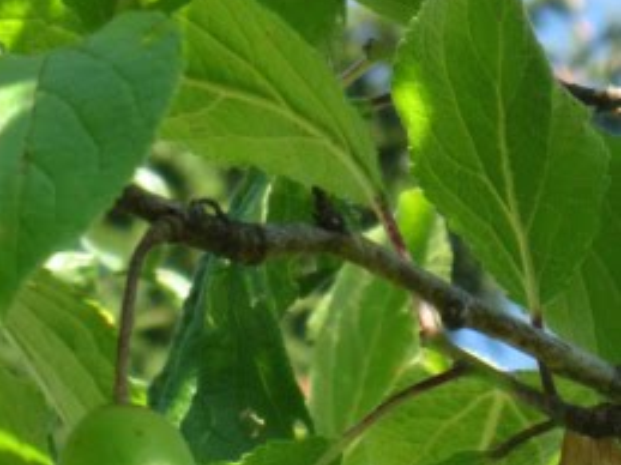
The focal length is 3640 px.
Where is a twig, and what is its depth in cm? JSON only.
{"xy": [130, 303], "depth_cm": 50.0}
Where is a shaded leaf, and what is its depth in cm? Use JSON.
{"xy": [499, 133], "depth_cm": 57.9}
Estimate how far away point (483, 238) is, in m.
0.597
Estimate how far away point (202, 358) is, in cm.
63.4
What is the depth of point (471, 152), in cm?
58.4
